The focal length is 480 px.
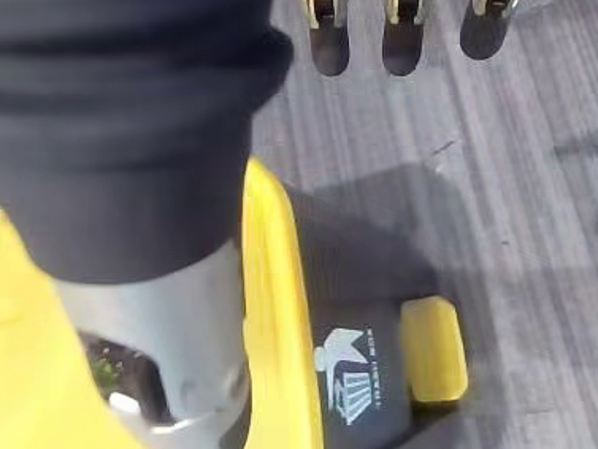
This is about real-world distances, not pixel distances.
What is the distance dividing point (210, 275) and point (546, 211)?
1.942ft

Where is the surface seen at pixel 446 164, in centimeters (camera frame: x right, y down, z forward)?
(20.2, -8.4, 64.0)

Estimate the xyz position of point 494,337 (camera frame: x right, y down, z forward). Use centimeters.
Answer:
(23.6, 13.4, 57.9)

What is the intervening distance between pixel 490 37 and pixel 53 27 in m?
0.15

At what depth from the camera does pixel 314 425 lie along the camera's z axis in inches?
10.03

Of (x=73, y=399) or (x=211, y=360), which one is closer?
(x=211, y=360)

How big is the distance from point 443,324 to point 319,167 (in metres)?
0.31

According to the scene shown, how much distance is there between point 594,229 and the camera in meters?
0.54

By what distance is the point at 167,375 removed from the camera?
6.7 centimetres

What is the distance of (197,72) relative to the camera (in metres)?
0.05

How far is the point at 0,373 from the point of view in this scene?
1.205ft

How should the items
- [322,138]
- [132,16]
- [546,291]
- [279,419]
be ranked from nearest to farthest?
[132,16]
[279,419]
[546,291]
[322,138]

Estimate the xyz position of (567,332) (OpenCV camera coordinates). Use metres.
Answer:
(0.304, 0.121, 0.538)

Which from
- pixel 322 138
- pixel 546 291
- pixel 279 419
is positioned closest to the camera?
pixel 279 419

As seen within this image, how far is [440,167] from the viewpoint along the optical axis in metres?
0.65

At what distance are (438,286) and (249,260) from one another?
0.41m

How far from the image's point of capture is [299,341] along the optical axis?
0.26 metres

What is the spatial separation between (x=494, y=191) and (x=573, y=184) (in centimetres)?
9.0

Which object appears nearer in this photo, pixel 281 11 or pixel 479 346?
pixel 479 346

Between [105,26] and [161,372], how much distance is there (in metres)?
0.04

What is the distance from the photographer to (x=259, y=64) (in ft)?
0.18

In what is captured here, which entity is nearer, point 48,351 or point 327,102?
point 48,351

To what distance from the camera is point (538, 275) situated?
561 mm
